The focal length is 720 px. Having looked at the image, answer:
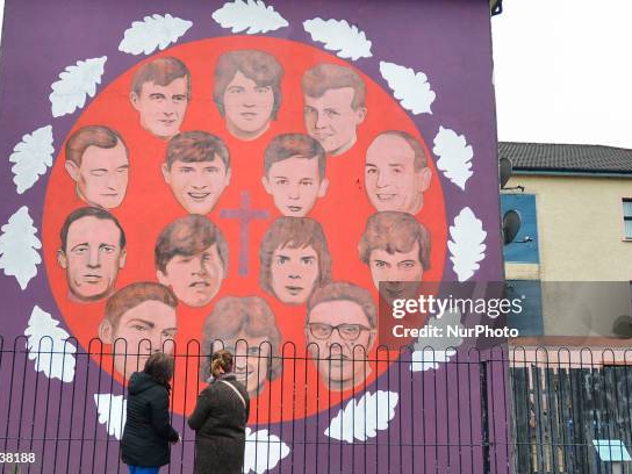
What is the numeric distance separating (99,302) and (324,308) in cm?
298

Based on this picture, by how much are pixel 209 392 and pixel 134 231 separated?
4.14 meters

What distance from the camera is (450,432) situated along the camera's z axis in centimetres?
950

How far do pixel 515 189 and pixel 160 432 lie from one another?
857 inches

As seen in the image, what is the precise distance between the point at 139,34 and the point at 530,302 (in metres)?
18.3

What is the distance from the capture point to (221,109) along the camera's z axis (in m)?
10.1

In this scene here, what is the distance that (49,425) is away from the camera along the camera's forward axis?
9221 millimetres

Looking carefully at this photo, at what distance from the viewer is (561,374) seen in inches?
354

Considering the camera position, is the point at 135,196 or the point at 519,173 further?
the point at 519,173

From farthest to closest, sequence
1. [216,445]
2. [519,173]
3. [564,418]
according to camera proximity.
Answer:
[519,173]
[564,418]
[216,445]

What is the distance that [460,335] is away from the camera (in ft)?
32.3

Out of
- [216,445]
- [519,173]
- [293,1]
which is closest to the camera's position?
[216,445]

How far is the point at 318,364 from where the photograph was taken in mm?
9586

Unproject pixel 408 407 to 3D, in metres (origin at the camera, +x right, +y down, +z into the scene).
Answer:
(1.22, 2.24, 9.53)

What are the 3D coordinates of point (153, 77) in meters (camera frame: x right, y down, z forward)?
(-2.27, -2.23, 10.11)

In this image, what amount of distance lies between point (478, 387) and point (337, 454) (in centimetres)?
211

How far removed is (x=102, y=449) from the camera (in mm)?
9152

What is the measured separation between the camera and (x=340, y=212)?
392 inches

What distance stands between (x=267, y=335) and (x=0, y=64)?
17.3 ft

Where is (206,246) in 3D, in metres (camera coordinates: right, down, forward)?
(-1.48, 0.13, 9.73)

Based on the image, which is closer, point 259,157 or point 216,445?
point 216,445

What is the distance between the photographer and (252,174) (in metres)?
9.95

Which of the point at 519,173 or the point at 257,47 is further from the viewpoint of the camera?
the point at 519,173
